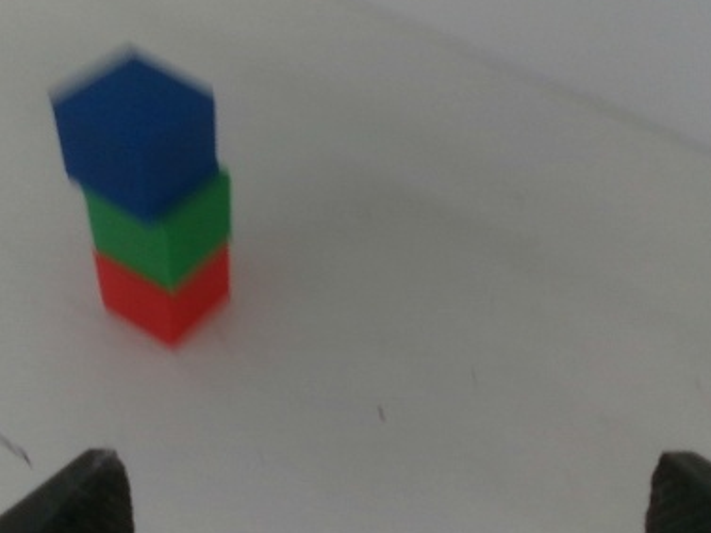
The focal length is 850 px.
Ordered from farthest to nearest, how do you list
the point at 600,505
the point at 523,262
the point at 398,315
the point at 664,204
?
the point at 664,204
the point at 523,262
the point at 398,315
the point at 600,505

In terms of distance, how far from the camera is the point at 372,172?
568 mm

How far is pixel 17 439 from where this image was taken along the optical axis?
1.367 feet

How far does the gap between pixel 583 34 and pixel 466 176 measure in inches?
6.13

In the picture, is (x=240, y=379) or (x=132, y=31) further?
(x=132, y=31)

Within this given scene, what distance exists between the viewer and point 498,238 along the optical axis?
1.791 feet

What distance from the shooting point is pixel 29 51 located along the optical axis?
0.604 meters

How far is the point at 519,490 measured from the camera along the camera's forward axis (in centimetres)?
42.8

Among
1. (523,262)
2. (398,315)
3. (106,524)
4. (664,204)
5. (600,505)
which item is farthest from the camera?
(664,204)

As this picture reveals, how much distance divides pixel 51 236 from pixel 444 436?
25.3 centimetres

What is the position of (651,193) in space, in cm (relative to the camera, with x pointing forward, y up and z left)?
(59.2, 5.1, -20.4)

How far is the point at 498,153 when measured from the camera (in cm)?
59.9

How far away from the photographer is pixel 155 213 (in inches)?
15.47

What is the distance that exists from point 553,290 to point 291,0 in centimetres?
33.0

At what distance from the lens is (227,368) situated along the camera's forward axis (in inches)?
17.94

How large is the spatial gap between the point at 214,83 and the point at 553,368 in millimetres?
310

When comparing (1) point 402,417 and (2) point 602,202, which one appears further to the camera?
(2) point 602,202

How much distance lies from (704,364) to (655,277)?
0.066 metres

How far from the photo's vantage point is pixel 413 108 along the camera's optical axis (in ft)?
2.024

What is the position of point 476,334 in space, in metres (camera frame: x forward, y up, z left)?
(0.491, -0.039, -0.069)

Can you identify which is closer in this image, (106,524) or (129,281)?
(106,524)

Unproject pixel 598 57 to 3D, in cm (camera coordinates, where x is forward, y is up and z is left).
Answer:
(64.4, 15.6, -18.2)

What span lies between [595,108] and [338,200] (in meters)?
0.227
